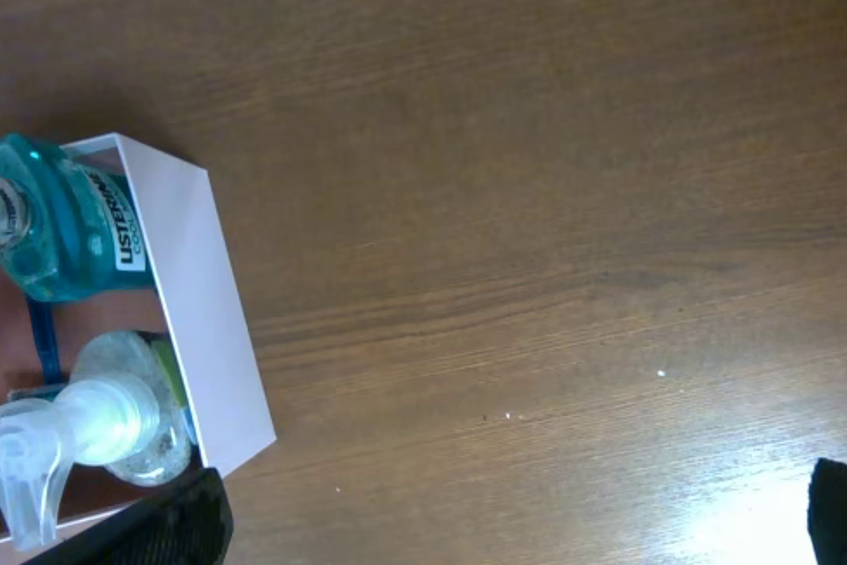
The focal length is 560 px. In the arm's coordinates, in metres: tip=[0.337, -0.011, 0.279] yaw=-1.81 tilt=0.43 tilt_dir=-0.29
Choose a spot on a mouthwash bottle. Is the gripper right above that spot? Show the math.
Mouthwash bottle: pixel (42, 210)
Going straight down, the gripper lands at: (490, 347)
Gap right in the picture ≈ -0.198 m
Gap up in the picture ≈ 0.071 m
Picture right, in the arm's axes = (cos(yaw), sin(yaw)) = (cos(-1.81), sin(-1.81)) = (-0.237, -0.972)
Picture up, in the arm's axes = (-sin(yaw), cos(yaw)) = (0.972, -0.237)
Move = gap right × picture right + gap up × picture up = -0.198 × (-0.237, -0.972) + 0.071 × (0.972, -0.237) = (0.116, 0.176) m
Goal = tip + move = (0.337, -0.011) + (0.116, 0.176) = (0.453, 0.165) m
Distance to move = √(0.116² + 0.176²) = 0.211 m
Lined up (within 0.02 m)? 0.211 ≥ 0.02, so no
